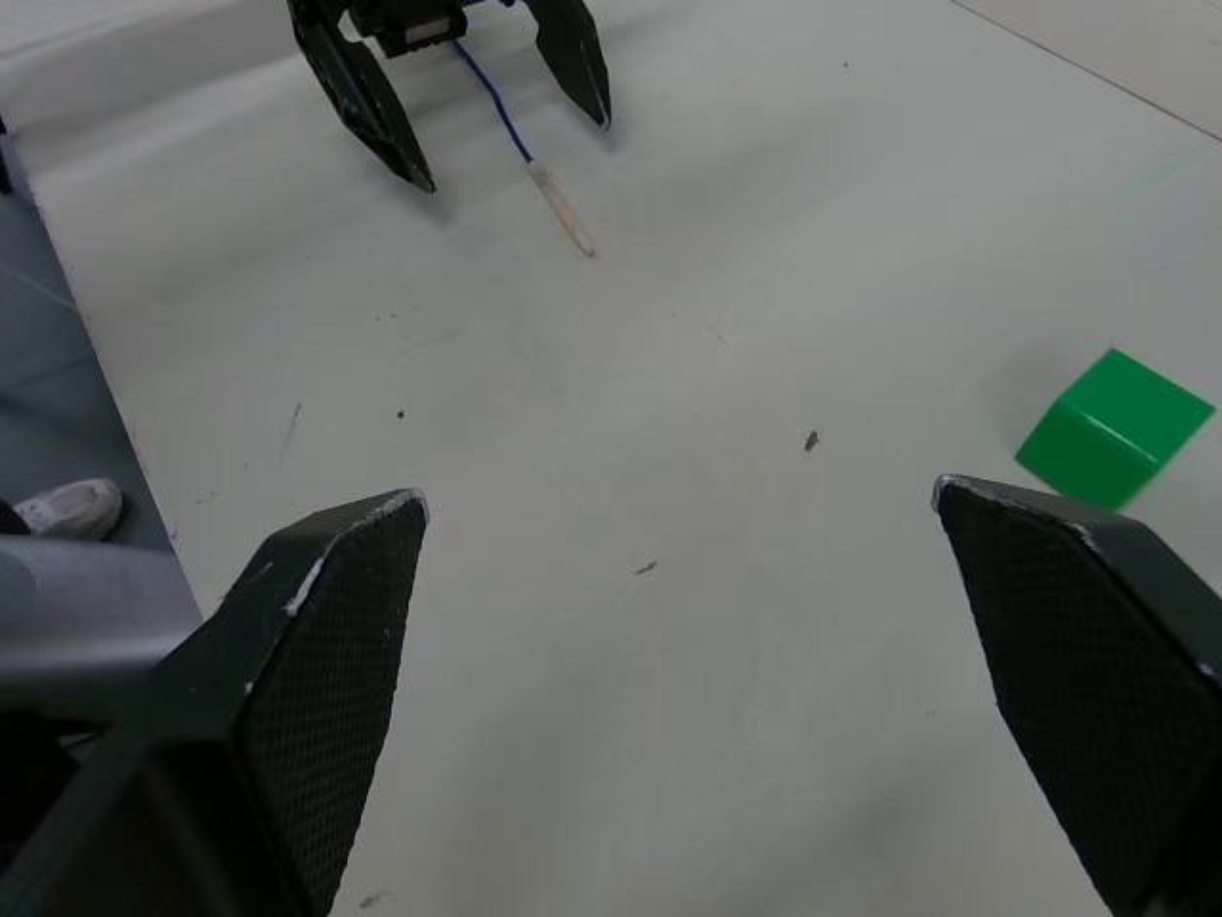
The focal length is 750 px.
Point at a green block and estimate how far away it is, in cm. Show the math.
Location: (1117, 425)
Edge pixels: (1068, 390), (1156, 472)
Apparent size = √((1156 - 1068)² + (472 - 390)²) = 120 px
Actual size ≈ 2.8 cm
Distance = focal length · actual size / apparent size = 750 · 2.8 / 120 = 17.5 cm
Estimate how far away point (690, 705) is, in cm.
16.7
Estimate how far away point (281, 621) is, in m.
0.06
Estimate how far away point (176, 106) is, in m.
0.33
